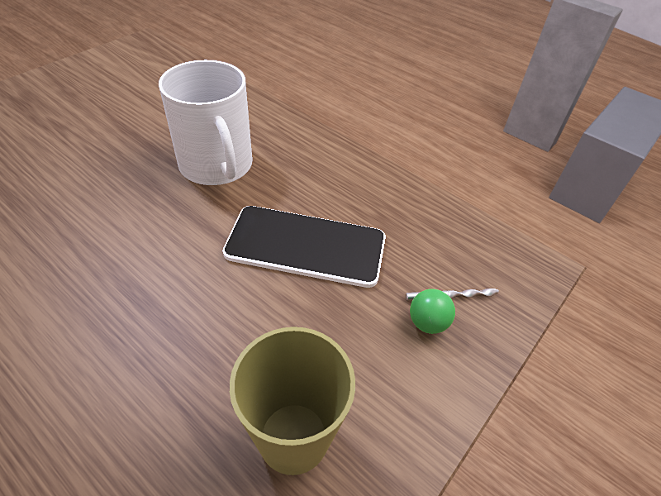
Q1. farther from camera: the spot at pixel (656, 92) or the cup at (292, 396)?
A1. the spot at pixel (656, 92)

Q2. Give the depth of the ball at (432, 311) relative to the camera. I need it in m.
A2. ~0.406 m

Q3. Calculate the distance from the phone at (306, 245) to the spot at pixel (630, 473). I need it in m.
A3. ~1.102 m

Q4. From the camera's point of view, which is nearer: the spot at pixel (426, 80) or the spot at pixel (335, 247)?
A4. the spot at pixel (335, 247)

